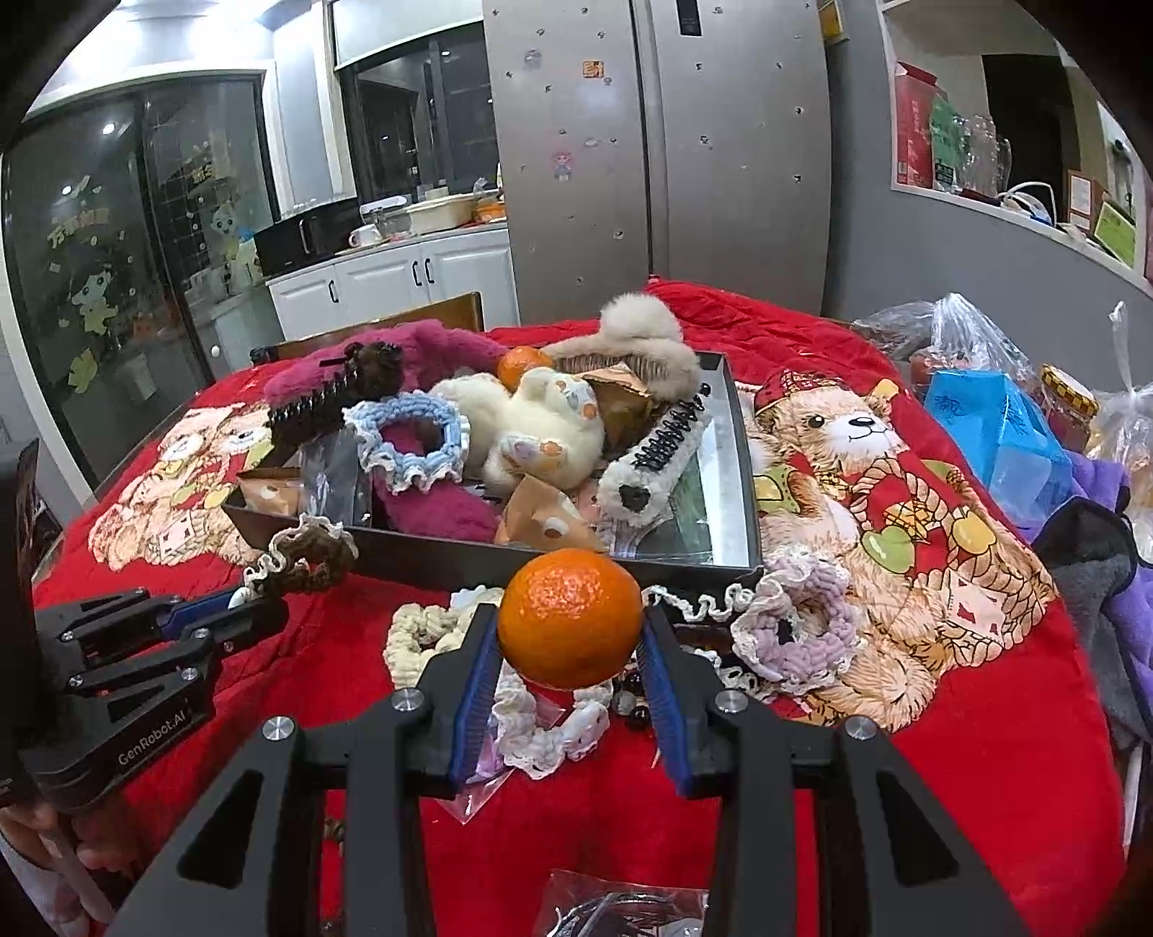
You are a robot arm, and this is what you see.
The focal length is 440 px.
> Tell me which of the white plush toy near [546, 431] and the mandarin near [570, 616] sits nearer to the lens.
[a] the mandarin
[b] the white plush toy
a
